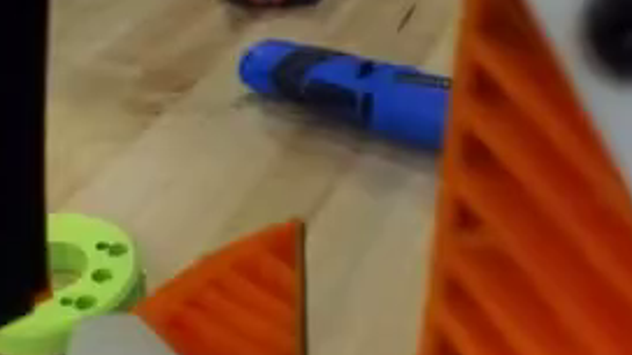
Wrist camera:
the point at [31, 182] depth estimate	17.4 cm.
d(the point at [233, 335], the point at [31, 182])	6.9 cm.
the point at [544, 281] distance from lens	11.1 cm.
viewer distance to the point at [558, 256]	11.2 cm.
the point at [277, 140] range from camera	53.3 cm.
